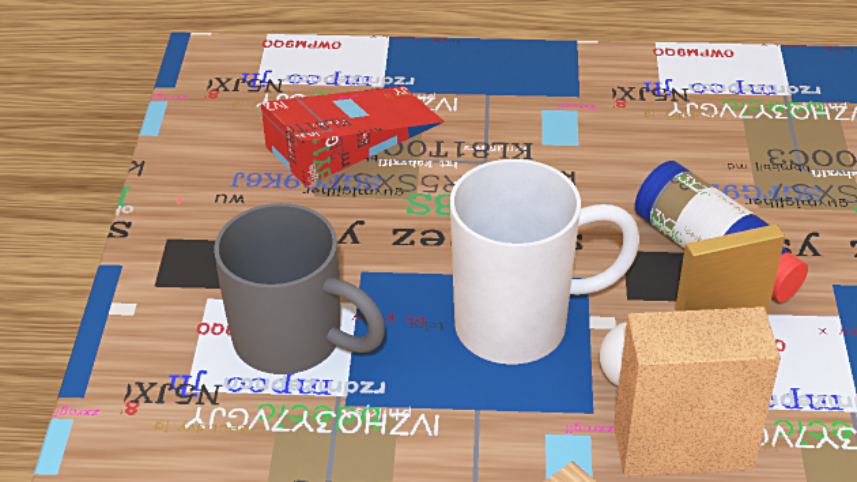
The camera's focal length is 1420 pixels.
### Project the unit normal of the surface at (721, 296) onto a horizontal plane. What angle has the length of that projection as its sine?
90 deg

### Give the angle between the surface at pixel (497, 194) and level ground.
88 deg

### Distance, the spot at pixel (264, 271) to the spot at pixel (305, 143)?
11.7 cm

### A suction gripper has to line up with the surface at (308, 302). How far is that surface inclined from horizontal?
89 deg

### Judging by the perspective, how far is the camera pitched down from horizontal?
43 deg

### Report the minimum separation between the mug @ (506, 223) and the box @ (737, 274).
3.2 cm

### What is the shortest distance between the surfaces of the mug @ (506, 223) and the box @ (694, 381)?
6.6 cm

